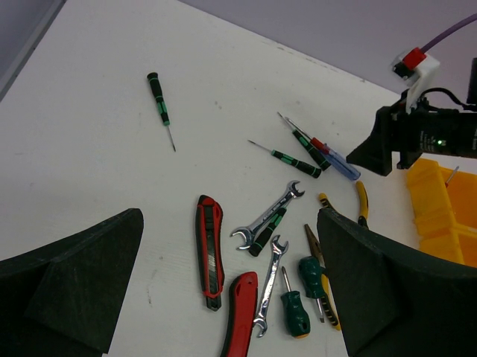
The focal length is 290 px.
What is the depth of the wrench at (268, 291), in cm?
41.0
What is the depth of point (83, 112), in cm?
43.4
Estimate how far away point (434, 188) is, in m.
0.556
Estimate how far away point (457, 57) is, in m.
0.657
